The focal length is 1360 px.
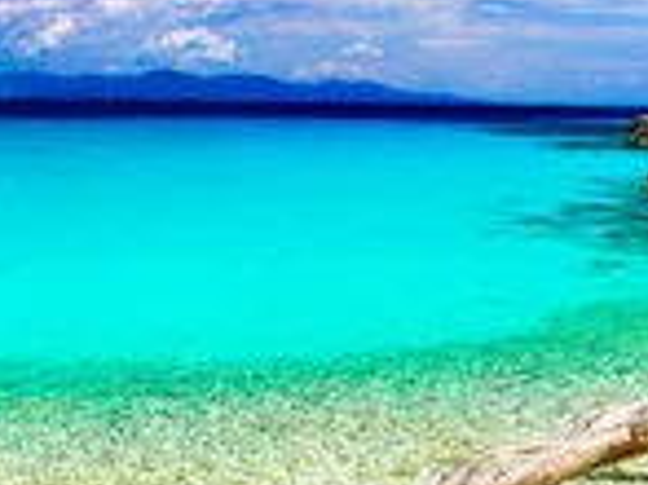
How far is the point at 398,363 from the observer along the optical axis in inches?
816

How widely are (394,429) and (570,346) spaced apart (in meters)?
6.66

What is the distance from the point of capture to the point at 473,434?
1665cm

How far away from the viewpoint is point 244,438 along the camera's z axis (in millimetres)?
16081

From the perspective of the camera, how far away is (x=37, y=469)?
14.4 metres

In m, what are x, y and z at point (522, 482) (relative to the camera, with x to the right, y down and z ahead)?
(1.67, 2.13, 13.10)

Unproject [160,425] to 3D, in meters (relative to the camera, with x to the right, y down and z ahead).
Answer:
(-2.00, 2.21, 16.56)

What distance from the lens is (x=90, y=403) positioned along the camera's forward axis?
688 inches

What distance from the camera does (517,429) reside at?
17.0m

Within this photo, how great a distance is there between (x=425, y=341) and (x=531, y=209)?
90.2ft

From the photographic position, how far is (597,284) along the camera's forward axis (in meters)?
29.9

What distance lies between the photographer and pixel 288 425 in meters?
16.8

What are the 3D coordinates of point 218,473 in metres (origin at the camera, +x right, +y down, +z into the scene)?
(-1.17, 2.43, 14.63)
